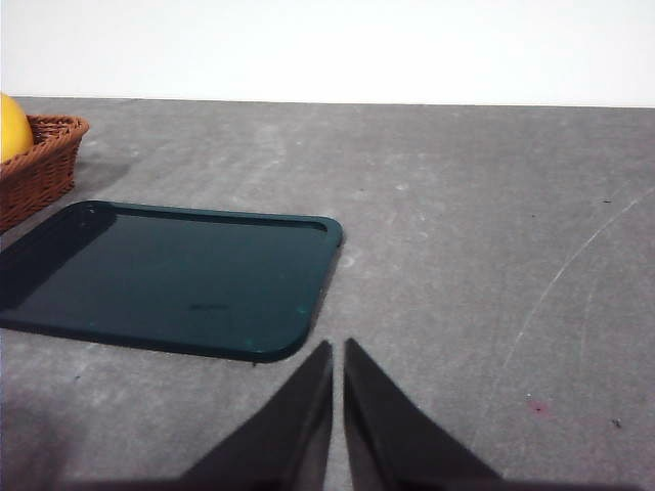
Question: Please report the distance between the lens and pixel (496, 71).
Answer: 25.3 in

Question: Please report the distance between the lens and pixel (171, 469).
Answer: 8.9 in

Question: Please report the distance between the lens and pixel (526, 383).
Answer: 10.2 in

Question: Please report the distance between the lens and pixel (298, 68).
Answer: 27.1 in

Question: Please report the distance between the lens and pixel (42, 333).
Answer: 12.1 in

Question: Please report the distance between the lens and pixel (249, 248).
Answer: 14.9 in

